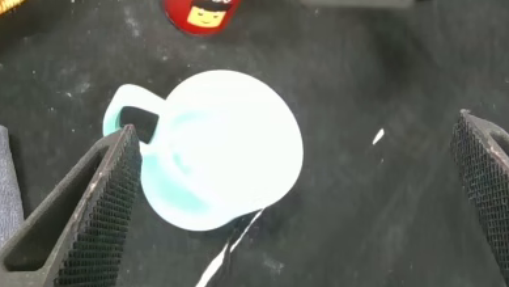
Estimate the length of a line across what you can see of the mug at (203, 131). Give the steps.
Real span ≈ 7.5 cm
Edges: (175, 88), (255, 211)
Span in pixels = √((255 − 175)² + (211 − 88)²) = 147 px
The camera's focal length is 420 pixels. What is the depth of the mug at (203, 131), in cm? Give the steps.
Depth = focal length × real span ÷ span in pixels = 420 × 7.5 ÷ 147 = 21.4 cm
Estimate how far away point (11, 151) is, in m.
0.252
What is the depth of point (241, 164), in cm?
21.9
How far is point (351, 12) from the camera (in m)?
0.439
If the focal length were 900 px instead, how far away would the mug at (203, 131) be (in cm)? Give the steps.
Depth = focal length × real span ÷ span in pixels = 900 × 7.5 ÷ 147 = 45.9 cm
